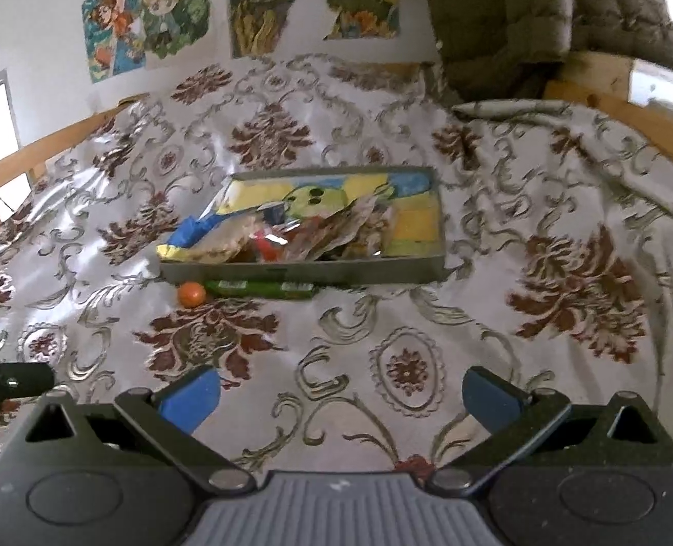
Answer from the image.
### For this image, determine the depth of the point at 139,524.
The camera is 40 millimeters from the point at 139,524.

### please estimate depth for the point at 66,255
The camera is 450 millimeters from the point at 66,255.

### Compute the depth of the point at 315,199 in camera coordinates.
It's about 589 millimeters away.

### The point at 66,255 is how far from the point at 139,524?
Approximately 551 millimeters.

### Tell me how far into the scene the point at 153,102 sits, measured from the camera.
Depth: 838 millimeters.

### Depth reading at the point at 74,510?
39 millimeters or so.

